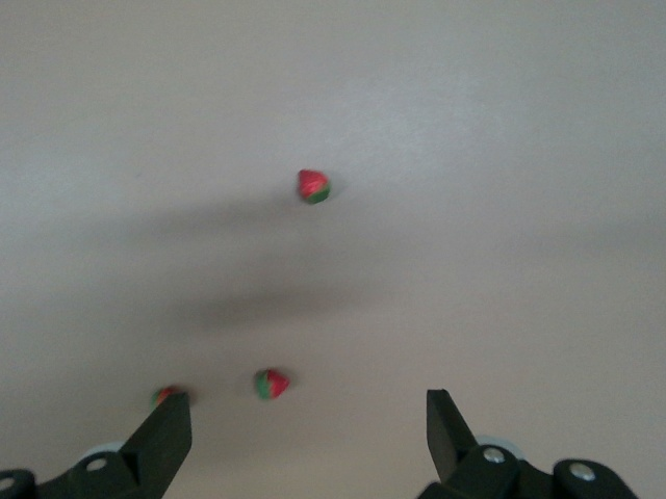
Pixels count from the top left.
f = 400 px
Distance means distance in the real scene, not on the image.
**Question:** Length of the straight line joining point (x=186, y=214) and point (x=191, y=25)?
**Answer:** Between point (x=186, y=214) and point (x=191, y=25), the distance is 18.7 centimetres.

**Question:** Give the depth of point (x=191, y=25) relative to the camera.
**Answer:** Along the camera's viewing axis, point (x=191, y=25) is 39.0 centimetres out.

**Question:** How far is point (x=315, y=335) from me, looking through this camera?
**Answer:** From the lens, point (x=315, y=335) is about 46.3 centimetres away.

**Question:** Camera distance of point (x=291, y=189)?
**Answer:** Looking through the camera, point (x=291, y=189) is about 42.6 centimetres away.

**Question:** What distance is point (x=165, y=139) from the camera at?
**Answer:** Relative to the camera, point (x=165, y=139) sits at a depth of 41.1 centimetres.

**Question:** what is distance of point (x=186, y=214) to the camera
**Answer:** Point (x=186, y=214) is at a depth of 42.8 centimetres.

